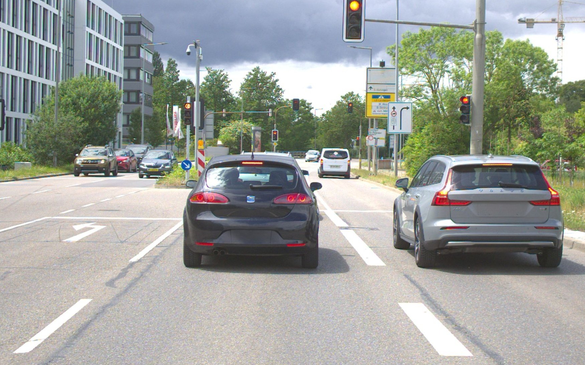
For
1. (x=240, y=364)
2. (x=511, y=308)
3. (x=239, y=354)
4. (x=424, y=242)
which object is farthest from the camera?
(x=424, y=242)

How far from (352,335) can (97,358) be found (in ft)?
7.54

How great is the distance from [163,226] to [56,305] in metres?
11.2

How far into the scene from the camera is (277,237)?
13860mm

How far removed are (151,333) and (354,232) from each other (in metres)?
12.0

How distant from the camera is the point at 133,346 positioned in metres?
8.94

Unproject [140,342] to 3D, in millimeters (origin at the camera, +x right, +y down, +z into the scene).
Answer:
(-1212, 1269, 9195)

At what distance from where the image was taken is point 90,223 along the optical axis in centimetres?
2278

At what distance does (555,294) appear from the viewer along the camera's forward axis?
12.5 meters

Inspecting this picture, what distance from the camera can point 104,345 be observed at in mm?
9018

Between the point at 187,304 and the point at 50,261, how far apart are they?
458 cm

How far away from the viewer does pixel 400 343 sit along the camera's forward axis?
9291 mm

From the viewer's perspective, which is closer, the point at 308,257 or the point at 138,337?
the point at 138,337

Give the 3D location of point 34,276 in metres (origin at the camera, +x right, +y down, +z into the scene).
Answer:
(-3.04, 1.10, 13.53)

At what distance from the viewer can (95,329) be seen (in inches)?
387

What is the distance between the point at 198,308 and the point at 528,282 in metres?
4.52

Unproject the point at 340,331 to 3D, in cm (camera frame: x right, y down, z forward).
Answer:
(41, 127, 984)

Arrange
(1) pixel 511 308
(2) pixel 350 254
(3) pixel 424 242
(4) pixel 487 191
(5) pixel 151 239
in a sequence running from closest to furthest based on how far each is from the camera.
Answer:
(1) pixel 511 308 → (4) pixel 487 191 → (3) pixel 424 242 → (2) pixel 350 254 → (5) pixel 151 239

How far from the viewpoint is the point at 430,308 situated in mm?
11407

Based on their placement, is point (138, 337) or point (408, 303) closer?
point (138, 337)

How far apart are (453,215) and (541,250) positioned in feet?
4.00

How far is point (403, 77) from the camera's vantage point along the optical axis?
262ft

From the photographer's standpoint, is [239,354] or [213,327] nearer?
[239,354]
